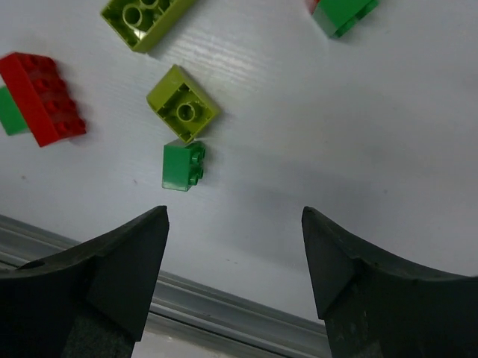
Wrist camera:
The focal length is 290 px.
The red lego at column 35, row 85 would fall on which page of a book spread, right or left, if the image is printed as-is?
Left.
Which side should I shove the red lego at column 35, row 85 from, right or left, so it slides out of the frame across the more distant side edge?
Left.
